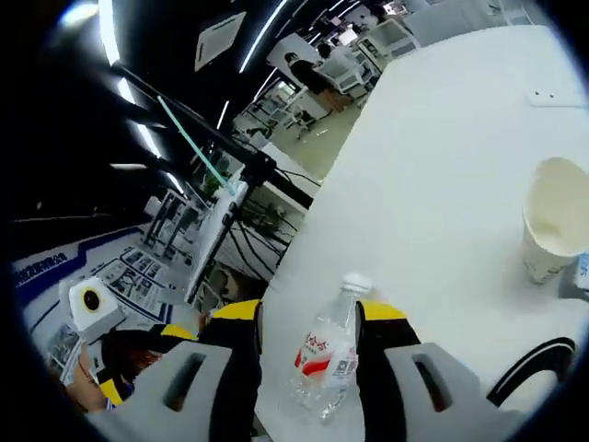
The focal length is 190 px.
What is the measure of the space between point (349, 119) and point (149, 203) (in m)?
4.599

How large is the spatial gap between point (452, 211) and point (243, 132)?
18.289 ft

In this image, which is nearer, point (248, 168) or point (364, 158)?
point (364, 158)

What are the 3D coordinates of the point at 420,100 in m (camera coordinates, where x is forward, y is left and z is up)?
(0.312, -0.249, 0.246)

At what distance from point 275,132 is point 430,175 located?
199.86 inches

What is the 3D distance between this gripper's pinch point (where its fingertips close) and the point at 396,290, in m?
0.099

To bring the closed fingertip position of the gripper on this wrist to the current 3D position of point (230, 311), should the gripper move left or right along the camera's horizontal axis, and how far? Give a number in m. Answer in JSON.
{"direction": "left", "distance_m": 0.049}

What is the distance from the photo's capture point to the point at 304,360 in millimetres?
141

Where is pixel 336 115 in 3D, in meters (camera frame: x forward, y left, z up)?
(3.327, -0.596, 1.880)

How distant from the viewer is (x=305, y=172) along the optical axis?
6.784 feet

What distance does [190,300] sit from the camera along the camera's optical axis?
31.1 cm

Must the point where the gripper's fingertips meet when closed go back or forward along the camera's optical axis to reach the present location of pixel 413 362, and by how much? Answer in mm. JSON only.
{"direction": "back", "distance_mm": 84}

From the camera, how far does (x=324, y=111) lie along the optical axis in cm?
367.0

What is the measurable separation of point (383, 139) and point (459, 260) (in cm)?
28.6

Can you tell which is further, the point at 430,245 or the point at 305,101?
the point at 305,101

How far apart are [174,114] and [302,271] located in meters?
0.462

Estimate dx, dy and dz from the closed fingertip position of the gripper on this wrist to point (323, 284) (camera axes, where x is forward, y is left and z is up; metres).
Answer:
(0.135, -0.015, -0.045)

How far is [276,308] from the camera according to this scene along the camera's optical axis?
1.011 ft

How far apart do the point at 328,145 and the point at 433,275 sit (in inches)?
113.34

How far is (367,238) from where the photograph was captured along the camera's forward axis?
0.251 metres

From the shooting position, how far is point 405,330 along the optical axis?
0.067 m

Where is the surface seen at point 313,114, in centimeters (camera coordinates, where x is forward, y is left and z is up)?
(391.7, -18.5, 221.7)

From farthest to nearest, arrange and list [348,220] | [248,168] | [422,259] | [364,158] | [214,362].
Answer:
1. [248,168]
2. [364,158]
3. [348,220]
4. [422,259]
5. [214,362]

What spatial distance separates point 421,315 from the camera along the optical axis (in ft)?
0.452

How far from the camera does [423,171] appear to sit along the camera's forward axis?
228 mm

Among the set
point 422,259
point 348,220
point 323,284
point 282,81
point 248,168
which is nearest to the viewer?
point 422,259

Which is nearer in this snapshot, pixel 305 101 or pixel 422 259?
pixel 422 259
